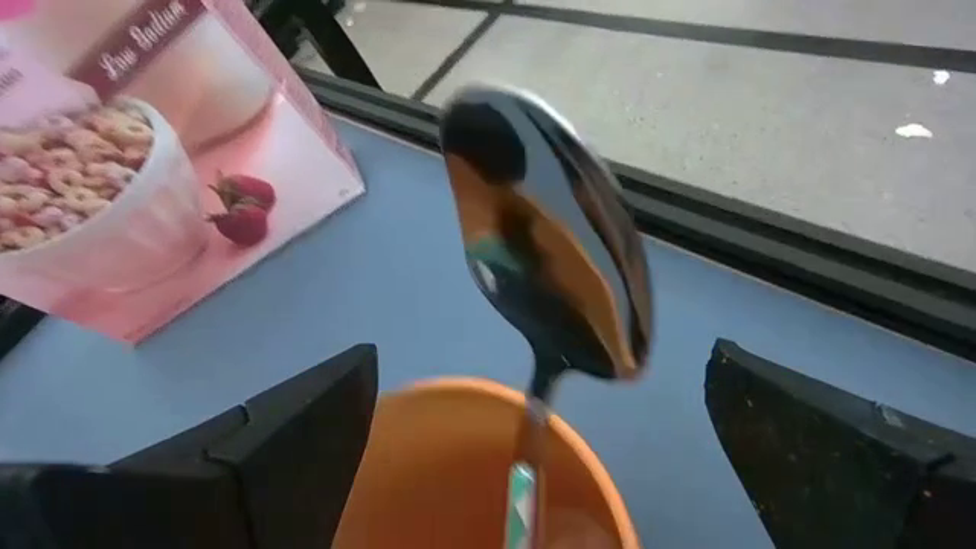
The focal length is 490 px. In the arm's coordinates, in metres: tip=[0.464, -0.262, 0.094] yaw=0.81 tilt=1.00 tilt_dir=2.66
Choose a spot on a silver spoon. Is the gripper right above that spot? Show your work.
Silver spoon: pixel (551, 229)
Where the gripper would land: (537, 359)
Offset right in the picture ≈ 0.017 m
Offset up in the picture ≈ -0.002 m
Picture right, in the arm's axes = (cos(yaw), sin(yaw)) = (cos(0.81), sin(0.81)) = (0.689, 0.724)
Picture up, in the arm's axes = (-sin(yaw), cos(yaw)) = (-0.724, 0.689)
Move = offset right * picture right + offset up * picture up = 0.017 * (0.689, 0.724) + (-0.002) * (-0.724, 0.689) = (0.013, 0.011) m
Target = tip + move = (0.464, -0.262) + (0.013, 0.011) = (0.477, -0.251) m
Length of the move = sqrt(0.013^2 + 0.011^2) = 0.017 m
Lined up (within 0.02 m)? 0.017 < 0.02, so yes
